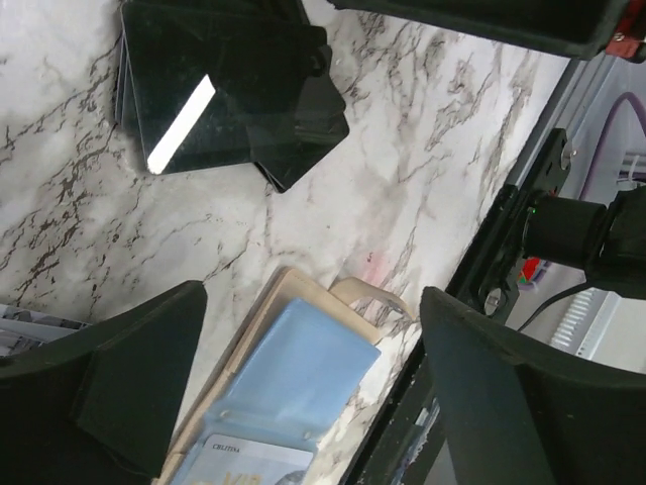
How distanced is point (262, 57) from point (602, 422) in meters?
0.155

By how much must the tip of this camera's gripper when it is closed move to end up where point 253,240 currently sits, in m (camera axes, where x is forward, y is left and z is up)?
(0.035, 0.027, 0.022)

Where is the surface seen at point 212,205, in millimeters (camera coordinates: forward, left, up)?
(165, 47, 17)

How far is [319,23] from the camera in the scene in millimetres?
177

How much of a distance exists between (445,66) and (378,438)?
28.3 cm

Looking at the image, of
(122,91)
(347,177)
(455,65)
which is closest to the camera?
(122,91)

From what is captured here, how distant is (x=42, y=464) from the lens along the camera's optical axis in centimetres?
6.9

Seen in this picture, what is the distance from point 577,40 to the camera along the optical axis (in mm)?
106

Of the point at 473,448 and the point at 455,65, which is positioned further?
the point at 455,65

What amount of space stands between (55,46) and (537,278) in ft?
1.608

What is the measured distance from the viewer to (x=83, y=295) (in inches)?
5.50

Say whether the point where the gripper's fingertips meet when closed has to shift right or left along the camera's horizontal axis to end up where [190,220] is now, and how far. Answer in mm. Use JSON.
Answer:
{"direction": "left", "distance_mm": 49}

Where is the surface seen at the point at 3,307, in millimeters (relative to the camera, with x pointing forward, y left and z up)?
(122, 101, -19)

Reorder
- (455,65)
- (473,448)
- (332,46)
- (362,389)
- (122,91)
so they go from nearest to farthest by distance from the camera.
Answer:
1. (473,448)
2. (122,91)
3. (332,46)
4. (455,65)
5. (362,389)

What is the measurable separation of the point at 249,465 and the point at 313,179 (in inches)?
6.00

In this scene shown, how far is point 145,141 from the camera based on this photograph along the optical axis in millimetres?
134

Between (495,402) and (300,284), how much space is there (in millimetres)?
131

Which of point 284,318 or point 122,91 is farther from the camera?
point 284,318

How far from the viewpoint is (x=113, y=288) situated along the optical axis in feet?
0.480

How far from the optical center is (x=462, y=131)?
0.928 feet

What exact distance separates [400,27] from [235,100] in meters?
0.115

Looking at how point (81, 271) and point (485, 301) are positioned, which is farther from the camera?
point (485, 301)

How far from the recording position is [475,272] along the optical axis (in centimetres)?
35.6

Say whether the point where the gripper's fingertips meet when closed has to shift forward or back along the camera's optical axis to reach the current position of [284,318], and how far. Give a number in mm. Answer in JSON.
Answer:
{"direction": "forward", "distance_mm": 42}

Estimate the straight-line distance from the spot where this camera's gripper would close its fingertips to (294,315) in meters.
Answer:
0.049

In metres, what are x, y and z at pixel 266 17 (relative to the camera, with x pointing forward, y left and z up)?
(0.153, 0.023, 0.090)

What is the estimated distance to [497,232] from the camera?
1.174 feet
